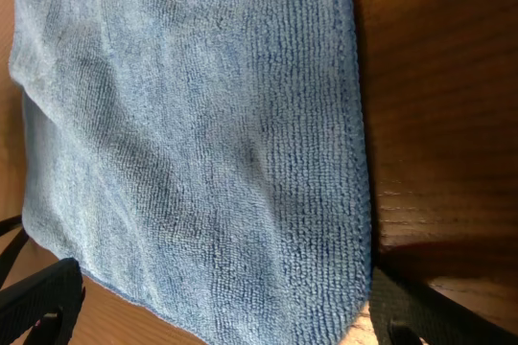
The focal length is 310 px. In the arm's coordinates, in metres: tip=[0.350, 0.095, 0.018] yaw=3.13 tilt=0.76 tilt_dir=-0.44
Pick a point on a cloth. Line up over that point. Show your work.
Cloth: pixel (196, 192)
Spot straight below the gripper: (270, 258)
Error right in the picture ≈ -0.043 m
Error up in the picture ≈ 0.019 m
Picture right, in the arm's axes = (cos(yaw), sin(yaw)) = (cos(3.13), sin(3.13)) = (-1.000, 0.012)
Picture up, in the arm's axes = (-sin(yaw), cos(yaw)) = (-0.012, -1.000)
Move = error right · picture right + error up · picture up = -0.043 · (-1.000, 0.012) + 0.019 · (-0.012, -1.000) = (0.043, -0.020) m
Target = tip + move = (0.350, 0.095) + (0.043, -0.020) = (0.393, 0.075) m
Length of the move = √(0.043² + (-0.020)²) = 0.047 m
Lined up before moving (within 0.02 m)? 0.047 ≥ 0.02, so no
